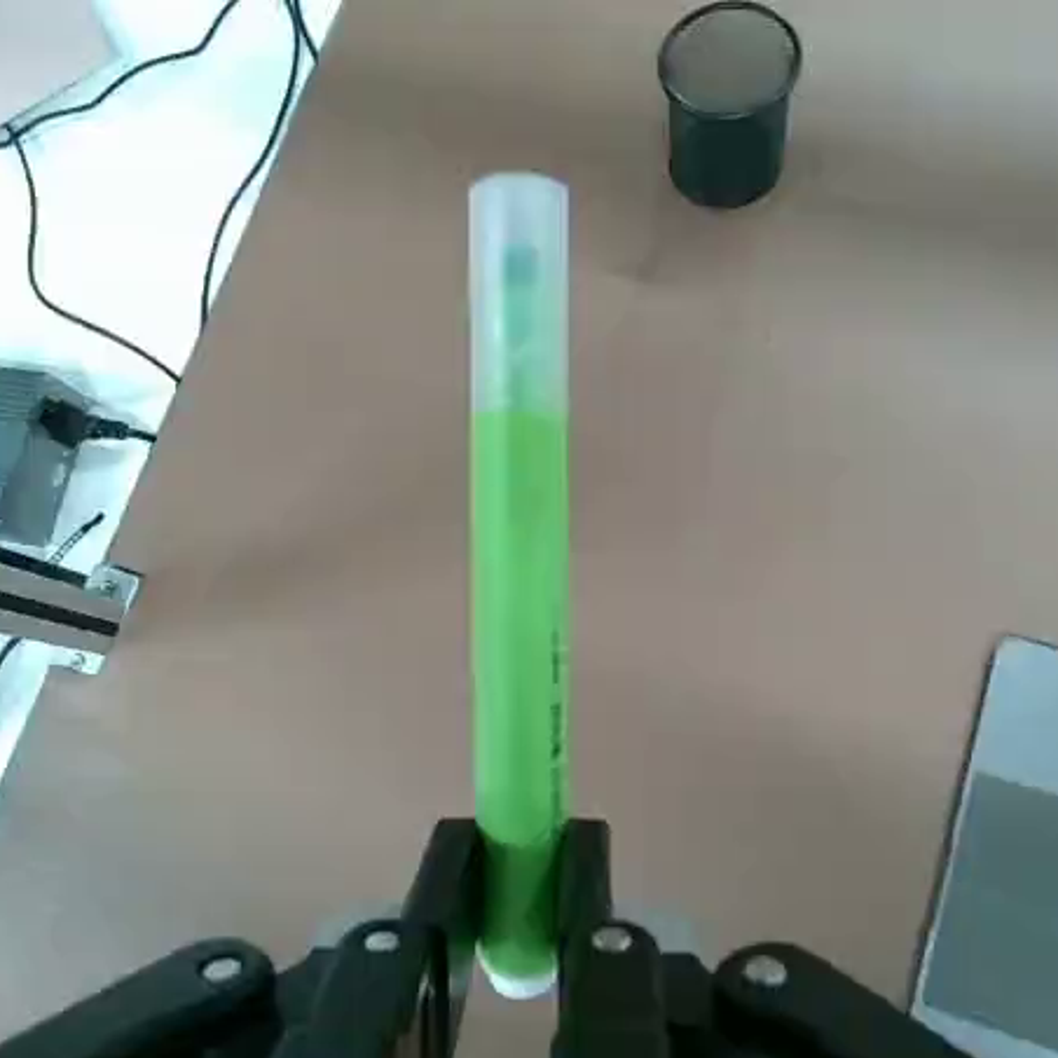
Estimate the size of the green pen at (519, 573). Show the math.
True size ≈ 12.9 cm
Edges: (519, 174), (519, 995)
Apparent size = 995 − 174 = 821 px
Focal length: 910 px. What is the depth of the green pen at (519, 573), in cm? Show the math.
Depth = focal length × true size ÷ apparent size = 910 × 12.9 ÷ 821 = 14.3 cm
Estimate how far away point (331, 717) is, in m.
0.605
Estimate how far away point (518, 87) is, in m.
0.692
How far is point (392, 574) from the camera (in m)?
0.620
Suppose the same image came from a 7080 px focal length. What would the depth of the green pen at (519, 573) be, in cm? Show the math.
Depth = focal length × true size ÷ apparent size = 7080 × 12.9 ÷ 821 = 111.2 cm
